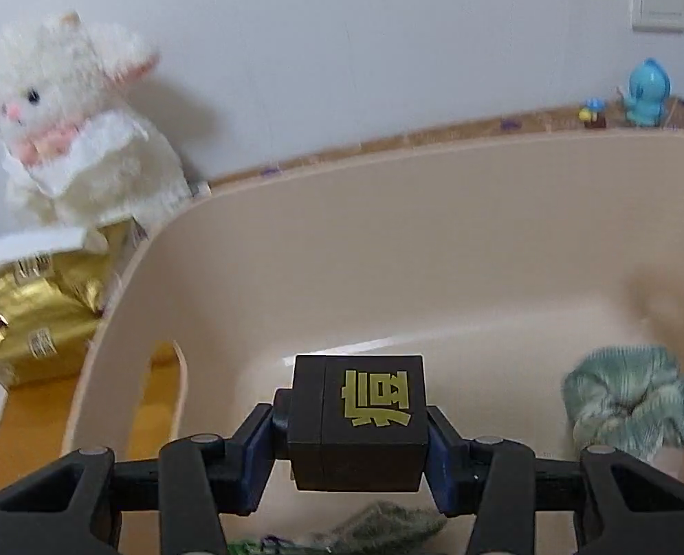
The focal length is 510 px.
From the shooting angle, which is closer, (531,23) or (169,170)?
(169,170)

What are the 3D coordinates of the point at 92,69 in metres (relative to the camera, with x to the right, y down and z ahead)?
(-0.187, -0.157, 0.331)

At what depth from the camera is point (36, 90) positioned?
12.36 inches

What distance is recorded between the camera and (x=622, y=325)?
272 mm

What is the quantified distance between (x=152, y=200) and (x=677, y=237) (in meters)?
0.370

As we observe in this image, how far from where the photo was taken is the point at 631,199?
0.241 meters

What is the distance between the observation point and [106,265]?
0.312m

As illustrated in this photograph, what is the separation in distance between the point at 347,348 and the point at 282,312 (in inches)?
1.74

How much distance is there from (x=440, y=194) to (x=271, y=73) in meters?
0.279

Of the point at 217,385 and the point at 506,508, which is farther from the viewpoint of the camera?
the point at 217,385

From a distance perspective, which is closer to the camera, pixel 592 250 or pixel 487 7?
pixel 592 250

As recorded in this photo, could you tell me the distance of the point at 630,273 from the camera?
270 mm

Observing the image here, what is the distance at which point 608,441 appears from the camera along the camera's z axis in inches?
7.75

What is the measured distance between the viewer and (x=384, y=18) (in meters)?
0.431

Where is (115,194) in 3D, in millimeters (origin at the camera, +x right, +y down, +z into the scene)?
(-169, -63, 356)

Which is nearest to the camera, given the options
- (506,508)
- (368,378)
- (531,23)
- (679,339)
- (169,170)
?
(506,508)

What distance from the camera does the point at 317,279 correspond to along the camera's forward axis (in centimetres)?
26.8

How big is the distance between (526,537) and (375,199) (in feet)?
0.635

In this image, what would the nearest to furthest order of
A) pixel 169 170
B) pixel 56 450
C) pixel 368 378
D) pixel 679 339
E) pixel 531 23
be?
pixel 368 378
pixel 679 339
pixel 56 450
pixel 169 170
pixel 531 23

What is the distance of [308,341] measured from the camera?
292 millimetres

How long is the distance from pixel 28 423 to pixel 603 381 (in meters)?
0.356

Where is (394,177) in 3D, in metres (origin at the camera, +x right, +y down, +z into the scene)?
(0.024, -0.047, 0.236)

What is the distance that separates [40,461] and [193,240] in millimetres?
189
